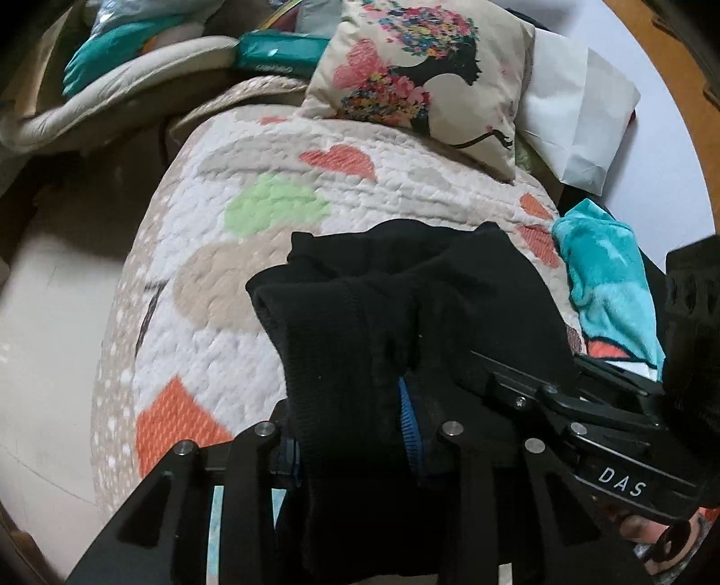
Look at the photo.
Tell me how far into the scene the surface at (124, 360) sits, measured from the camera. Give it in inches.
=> 5.9
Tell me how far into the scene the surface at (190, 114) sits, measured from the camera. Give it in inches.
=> 11.4
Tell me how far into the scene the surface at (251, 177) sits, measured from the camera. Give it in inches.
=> 9.8
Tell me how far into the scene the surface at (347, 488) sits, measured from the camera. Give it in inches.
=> 3.3
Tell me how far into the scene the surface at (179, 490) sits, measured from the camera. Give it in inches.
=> 1.9
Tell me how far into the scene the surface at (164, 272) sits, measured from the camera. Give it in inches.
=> 7.2
